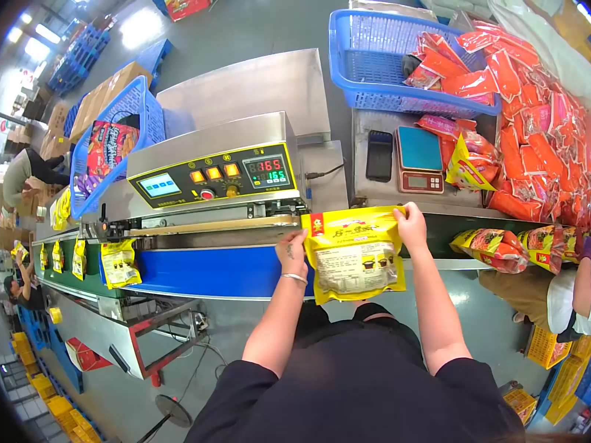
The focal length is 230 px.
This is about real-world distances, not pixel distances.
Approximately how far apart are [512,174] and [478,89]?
0.994 feet

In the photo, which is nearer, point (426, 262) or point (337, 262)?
point (426, 262)

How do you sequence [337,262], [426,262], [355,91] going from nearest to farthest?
[426,262], [337,262], [355,91]

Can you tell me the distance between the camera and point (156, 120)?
69.3 centimetres

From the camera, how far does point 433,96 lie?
0.516 m

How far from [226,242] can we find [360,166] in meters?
0.528

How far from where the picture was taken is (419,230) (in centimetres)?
42.7

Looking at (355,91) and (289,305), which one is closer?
(289,305)

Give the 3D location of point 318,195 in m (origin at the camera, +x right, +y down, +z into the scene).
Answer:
(0.076, -0.086, 0.741)

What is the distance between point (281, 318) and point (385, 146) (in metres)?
0.600

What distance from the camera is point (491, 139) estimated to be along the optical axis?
585 millimetres

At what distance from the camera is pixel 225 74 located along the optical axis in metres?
0.715

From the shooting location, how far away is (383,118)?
69.7 cm

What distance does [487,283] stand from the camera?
910mm

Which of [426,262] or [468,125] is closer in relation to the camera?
[426,262]

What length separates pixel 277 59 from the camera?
26.70 inches

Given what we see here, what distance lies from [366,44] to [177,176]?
0.844 metres

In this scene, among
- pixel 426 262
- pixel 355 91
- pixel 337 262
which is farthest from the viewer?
pixel 355 91

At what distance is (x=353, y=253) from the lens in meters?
0.474

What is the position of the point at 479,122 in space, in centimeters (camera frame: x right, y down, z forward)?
(66.2, -36.9, 56.2)

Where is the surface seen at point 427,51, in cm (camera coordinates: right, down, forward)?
(44.8, -60.1, 52.2)

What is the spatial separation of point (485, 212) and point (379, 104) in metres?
0.519

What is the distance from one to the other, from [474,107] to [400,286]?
617 mm
